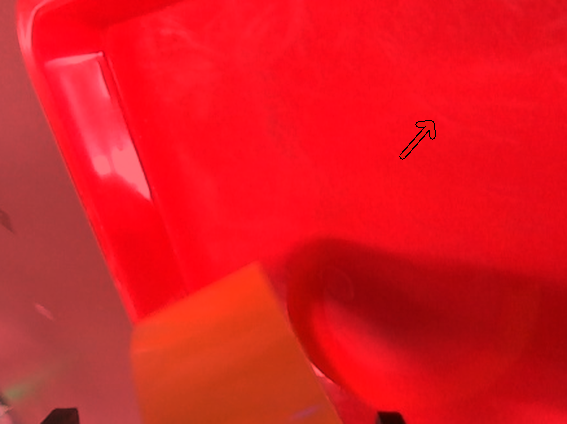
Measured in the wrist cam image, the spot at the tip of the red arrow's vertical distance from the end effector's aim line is 96 millimetres up.
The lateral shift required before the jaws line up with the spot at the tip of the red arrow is 59 millimetres right.
